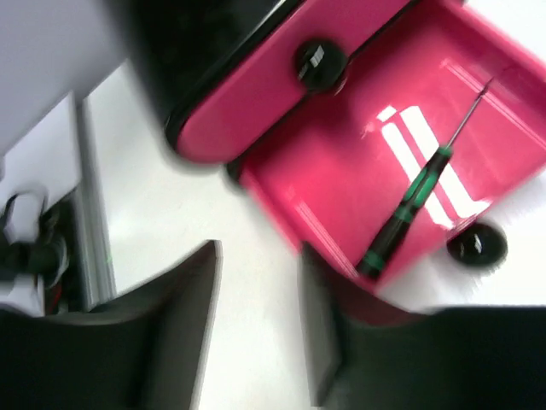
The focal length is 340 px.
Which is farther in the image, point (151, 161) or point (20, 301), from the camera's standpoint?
point (20, 301)

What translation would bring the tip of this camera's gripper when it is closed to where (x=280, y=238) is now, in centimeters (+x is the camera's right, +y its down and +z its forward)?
(1.3, 1.2, 18.5)

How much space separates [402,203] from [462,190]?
0.118 feet

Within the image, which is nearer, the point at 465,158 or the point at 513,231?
the point at 465,158

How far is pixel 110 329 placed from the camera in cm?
4.8

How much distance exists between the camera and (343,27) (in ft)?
0.57

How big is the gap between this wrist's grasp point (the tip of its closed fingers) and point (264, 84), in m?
0.09

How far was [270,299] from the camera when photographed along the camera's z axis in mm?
327

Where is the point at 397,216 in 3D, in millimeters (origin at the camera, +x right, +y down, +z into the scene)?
(80, 4, 216)

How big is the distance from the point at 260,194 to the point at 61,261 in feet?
1.24

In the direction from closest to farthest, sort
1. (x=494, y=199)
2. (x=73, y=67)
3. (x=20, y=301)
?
(x=494, y=199)
(x=20, y=301)
(x=73, y=67)

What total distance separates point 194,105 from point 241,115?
30mm

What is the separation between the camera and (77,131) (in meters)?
0.56

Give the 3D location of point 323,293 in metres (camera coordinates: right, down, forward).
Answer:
(0.013, 0.021, 0.086)

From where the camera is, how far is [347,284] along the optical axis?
0.308 ft

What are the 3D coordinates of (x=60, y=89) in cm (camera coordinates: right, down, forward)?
(-38.3, -21.7, 59.3)

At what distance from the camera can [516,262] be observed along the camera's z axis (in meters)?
0.24

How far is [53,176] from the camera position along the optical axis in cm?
56.5

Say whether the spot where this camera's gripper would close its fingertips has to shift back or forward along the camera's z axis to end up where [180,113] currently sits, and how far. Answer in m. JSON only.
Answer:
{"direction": "forward", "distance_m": 0.024}

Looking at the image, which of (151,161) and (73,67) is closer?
(151,161)

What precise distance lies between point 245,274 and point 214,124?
0.645 feet

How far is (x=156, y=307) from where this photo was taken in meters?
0.07

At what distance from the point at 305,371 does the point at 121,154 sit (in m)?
0.39

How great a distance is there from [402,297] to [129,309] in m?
0.25

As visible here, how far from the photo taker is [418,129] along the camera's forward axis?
222 millimetres

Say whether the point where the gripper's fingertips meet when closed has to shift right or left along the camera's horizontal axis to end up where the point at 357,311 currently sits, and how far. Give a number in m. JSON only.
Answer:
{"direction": "right", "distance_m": 0.025}

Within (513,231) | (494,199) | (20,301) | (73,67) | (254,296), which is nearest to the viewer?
(494,199)
